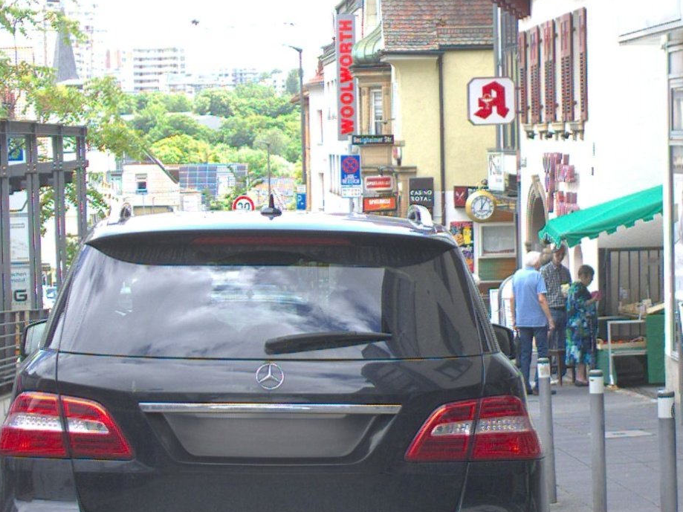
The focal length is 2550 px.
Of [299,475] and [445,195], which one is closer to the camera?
[299,475]

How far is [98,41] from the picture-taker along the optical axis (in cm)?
3674

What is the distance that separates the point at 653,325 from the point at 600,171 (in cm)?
280

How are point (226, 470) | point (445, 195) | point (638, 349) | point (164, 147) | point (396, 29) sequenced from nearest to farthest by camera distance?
point (226, 470) < point (638, 349) < point (164, 147) < point (445, 195) < point (396, 29)

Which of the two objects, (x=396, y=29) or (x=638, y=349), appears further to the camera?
(x=396, y=29)

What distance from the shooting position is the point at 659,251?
3399 centimetres

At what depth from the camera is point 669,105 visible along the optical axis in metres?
34.0

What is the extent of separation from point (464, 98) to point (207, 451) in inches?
2440

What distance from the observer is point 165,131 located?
36.7 m

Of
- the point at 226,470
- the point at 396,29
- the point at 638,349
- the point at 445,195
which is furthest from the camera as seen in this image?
the point at 396,29

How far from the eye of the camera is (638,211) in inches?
1245

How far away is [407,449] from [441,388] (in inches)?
8.8

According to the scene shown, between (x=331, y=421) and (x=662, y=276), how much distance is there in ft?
86.7

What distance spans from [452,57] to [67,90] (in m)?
35.4

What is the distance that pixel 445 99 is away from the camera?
69.7m

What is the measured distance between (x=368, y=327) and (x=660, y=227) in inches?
1029

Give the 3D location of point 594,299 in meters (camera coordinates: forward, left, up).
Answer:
(32.75, -3.24, -0.56)

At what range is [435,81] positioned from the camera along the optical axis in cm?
6968

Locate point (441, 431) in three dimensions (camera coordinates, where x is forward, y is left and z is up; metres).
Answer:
(8.02, -0.31, -0.55)

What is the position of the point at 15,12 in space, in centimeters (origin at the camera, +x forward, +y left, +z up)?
(3601, 460, 343)

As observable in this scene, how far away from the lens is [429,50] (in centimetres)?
6918

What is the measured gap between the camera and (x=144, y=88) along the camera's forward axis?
38262 millimetres

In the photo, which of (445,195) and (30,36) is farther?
(445,195)
